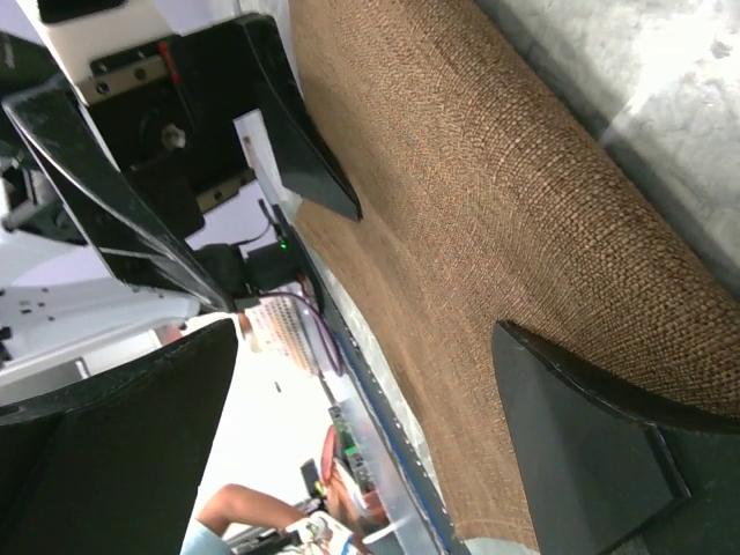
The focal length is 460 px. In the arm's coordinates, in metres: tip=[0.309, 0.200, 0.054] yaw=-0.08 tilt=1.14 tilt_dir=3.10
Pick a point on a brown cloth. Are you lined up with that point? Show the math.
Brown cloth: pixel (502, 216)
Spot straight below the gripper: (469, 289)
Gap right in the image ≈ 0.011 m
Gap up in the image ≈ 0.047 m
Image right, in the arm's axes = (cos(yaw), sin(yaw)) = (cos(-0.08), sin(-0.08)) = (0.997, -0.080)
Image up, in the arm's axes = (-sin(yaw), cos(yaw)) = (0.080, 0.997)
Move = gap right * image right + gap up * image up = 0.011 * (0.997, -0.080) + 0.047 * (0.080, 0.997) = (0.015, 0.046) m
Target = tip + move = (0.309, 0.200) + (0.015, 0.046) = (0.324, 0.246) m
Distance to move = sqrt(0.015^2 + 0.046^2) = 0.048 m
Lined up (within 0.02 m)? 0.048 >= 0.02, so no
